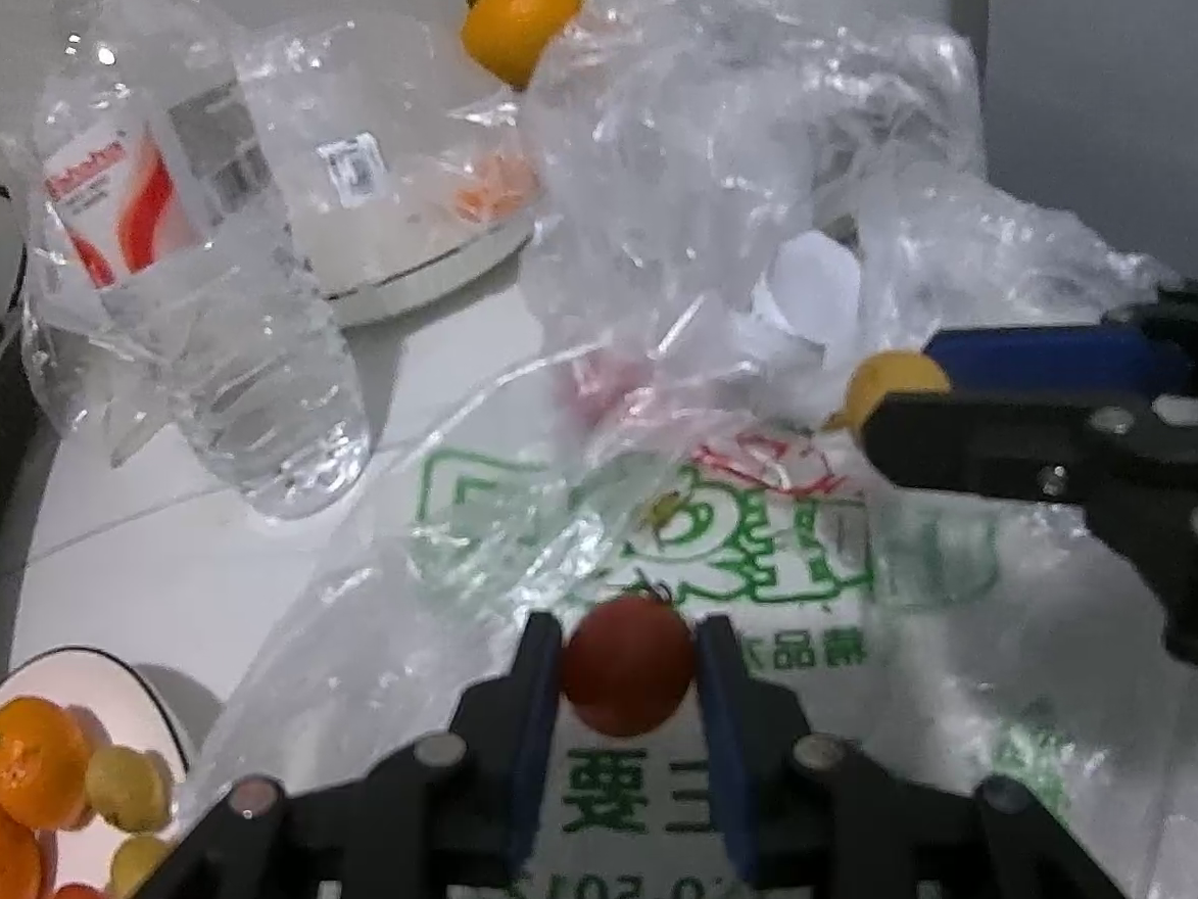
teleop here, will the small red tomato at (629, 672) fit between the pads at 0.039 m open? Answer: yes
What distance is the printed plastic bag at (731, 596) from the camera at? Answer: 0.166 m
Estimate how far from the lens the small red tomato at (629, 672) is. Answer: 0.109 m
